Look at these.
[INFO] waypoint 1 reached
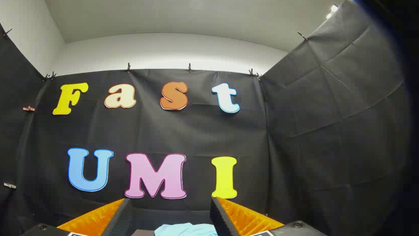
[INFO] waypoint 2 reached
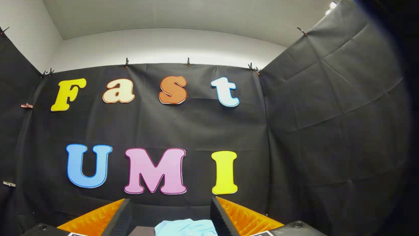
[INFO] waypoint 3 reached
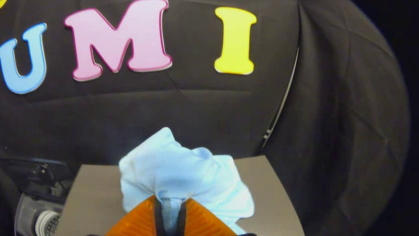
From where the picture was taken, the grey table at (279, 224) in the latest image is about 197 millimetres away.
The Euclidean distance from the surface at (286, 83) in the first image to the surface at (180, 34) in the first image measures 2203 millimetres.
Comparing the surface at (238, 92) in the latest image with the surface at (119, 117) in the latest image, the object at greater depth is the surface at (238, 92) in the latest image.
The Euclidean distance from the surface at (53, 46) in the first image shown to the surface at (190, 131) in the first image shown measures 2835 millimetres.
